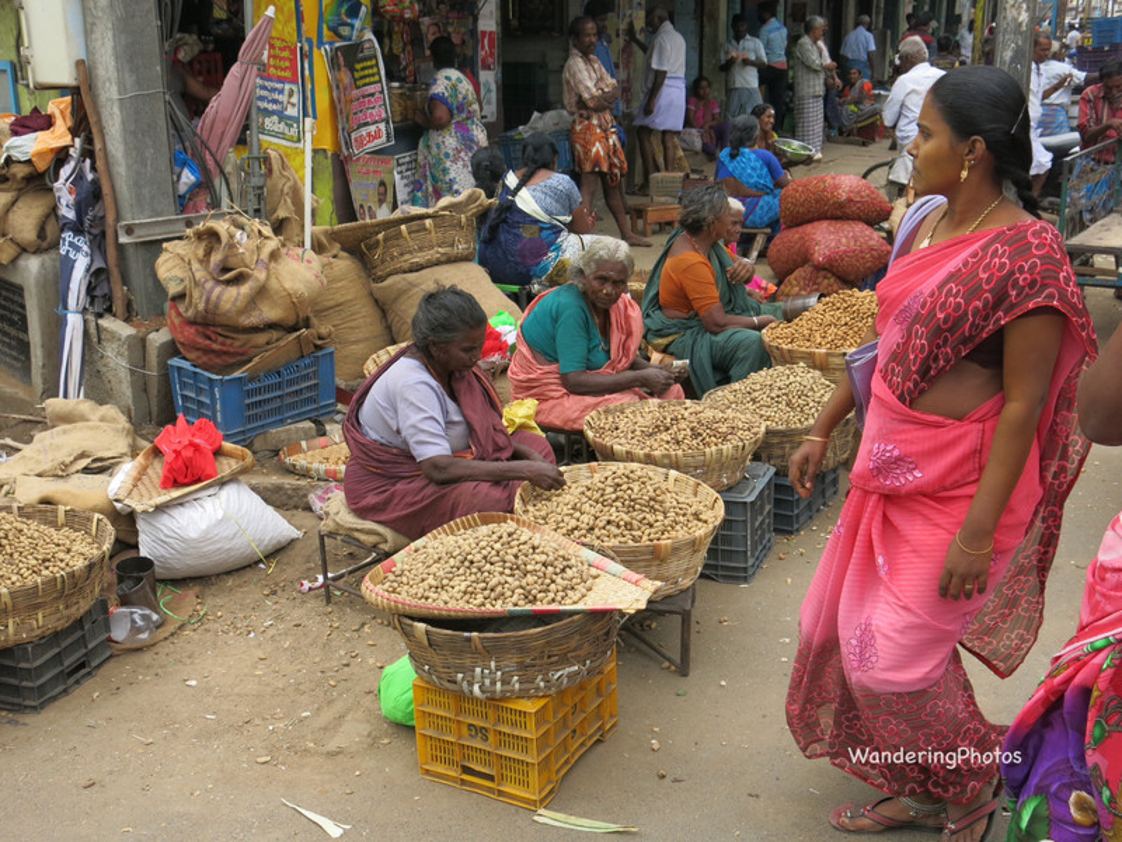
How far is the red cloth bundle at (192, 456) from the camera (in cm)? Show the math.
Edge pixels: (181, 414), (181, 486)
Actual size ≈ 29.4 cm
Size in the image = 486 − 414 = 72 px
Focal length ≈ 1120 px
Depth = focal length × actual size ÷ size in the image = 1120 × 29.4 ÷ 72 = 457.3 cm
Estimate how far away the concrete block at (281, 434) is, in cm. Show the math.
Edge pixels: (250, 449), (317, 425)
Actual size ≈ 34.3 cm
Size in the image = √((317 − 250)² + (449 − 425)²) = 71 px
Depth = focal length × actual size ÷ size in the image = 1120 × 34.3 ÷ 71 = 541.1 cm
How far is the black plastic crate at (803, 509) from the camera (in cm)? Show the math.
Edge pixels: (786, 476), (786, 535)
Actual size ≈ 26.2 cm
Size in the image = 535 − 476 = 59 px
Depth = focal length × actual size ÷ size in the image = 1120 × 26.2 ÷ 59 = 497.4 cm
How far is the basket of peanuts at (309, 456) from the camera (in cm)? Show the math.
Edge pixels: (278, 455), (349, 455)
Actual size ≈ 33.2 cm
Size in the image = 349 − 278 = 71 px
Depth = focal length × actual size ÷ size in the image = 1120 × 33.2 ÷ 71 = 523.7 cm
